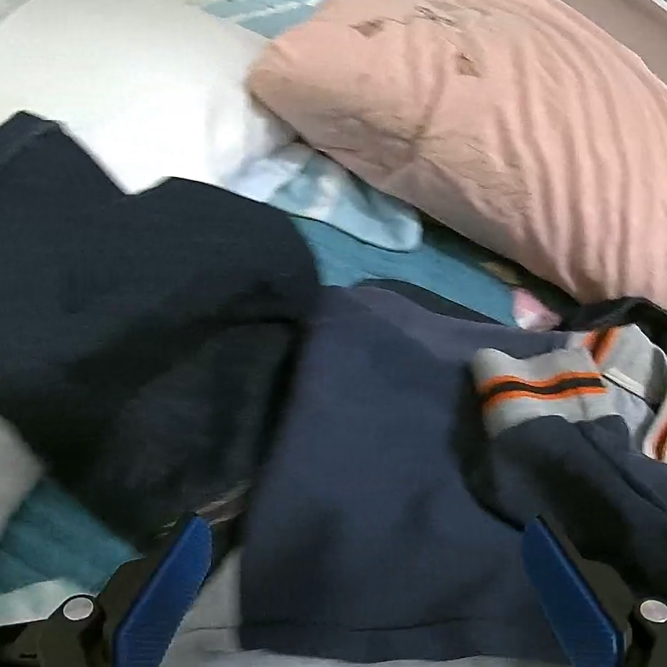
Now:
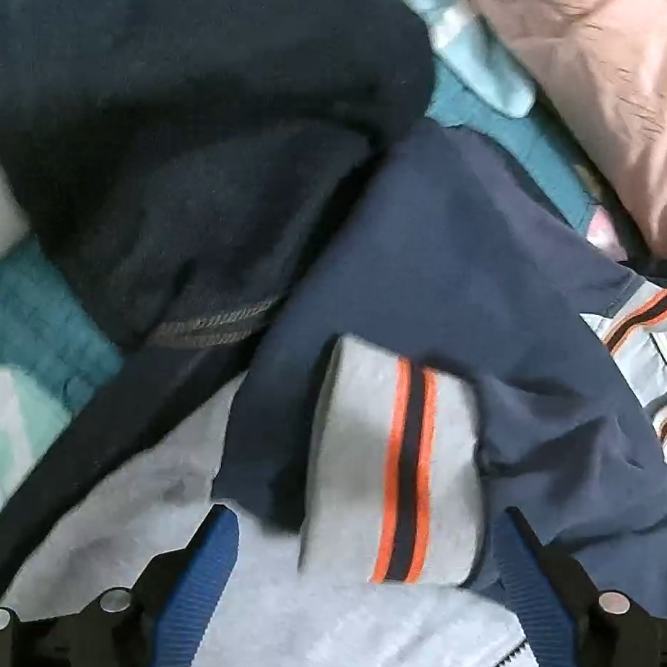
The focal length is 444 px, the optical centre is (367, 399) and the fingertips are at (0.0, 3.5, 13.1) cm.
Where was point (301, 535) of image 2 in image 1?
[329, 659]
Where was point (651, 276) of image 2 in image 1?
[579, 325]
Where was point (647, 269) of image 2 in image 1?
[575, 320]
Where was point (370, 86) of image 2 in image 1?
[265, 285]
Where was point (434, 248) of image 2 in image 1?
[371, 392]
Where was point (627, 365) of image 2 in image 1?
[594, 413]
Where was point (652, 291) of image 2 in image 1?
[583, 338]
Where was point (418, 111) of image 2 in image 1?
[316, 287]
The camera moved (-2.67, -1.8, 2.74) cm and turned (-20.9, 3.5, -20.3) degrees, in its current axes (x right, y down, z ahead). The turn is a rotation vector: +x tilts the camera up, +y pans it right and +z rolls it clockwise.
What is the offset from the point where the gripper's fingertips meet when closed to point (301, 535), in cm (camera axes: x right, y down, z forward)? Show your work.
In image 1: (329, 659)
Lens distortion: too large to triangulate
Depth ≈ 14.0 cm
Right of the camera ≈ -2.2 cm
Down from the camera ≈ 4.5 cm
From the fingertips = (right, down, depth) − fingertips = (-2.2, 4.5, 14.0) − (0.0, 3.5, 13.1) = (-2.2, 1.0, 0.9) cm
Between the fingers? maybe
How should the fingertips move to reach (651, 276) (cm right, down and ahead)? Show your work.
In image 1: (579, 325)
Lens distortion: too large to triangulate
Depth ≈ 25.2 cm
Right of the camera ≈ 19.6 cm
Down from the camera ≈ -8.5 cm
From the fingertips = (right, down, depth) − fingertips = (19.6, -8.5, 25.2) − (0.0, 3.5, 13.1) = (19.6, -12.0, 12.1) cm
Between the fingers? no
